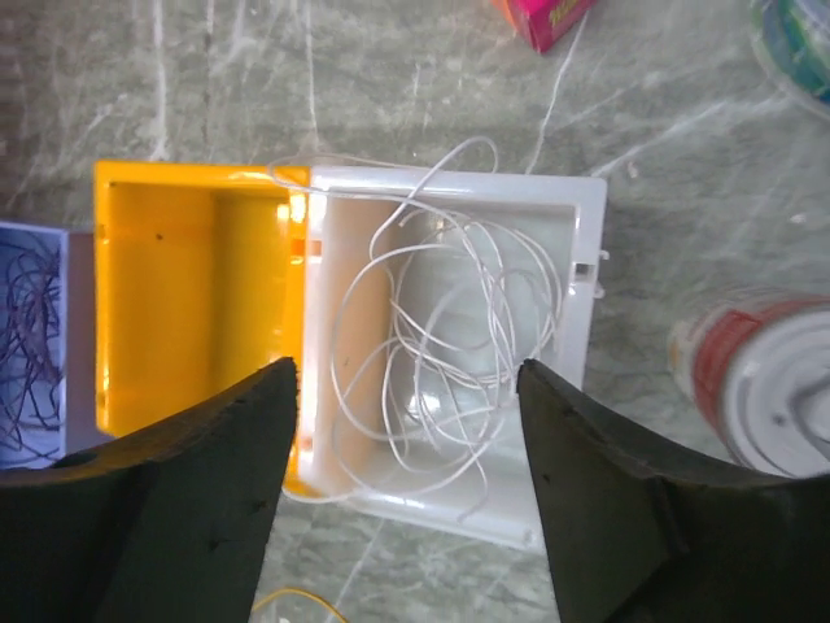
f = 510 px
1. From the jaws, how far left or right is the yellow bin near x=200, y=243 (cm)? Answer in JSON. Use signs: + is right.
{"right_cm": -13.4}
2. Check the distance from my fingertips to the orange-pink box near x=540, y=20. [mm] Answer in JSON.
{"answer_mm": 180}
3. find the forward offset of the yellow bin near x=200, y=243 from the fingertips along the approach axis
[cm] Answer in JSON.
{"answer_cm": 14.9}
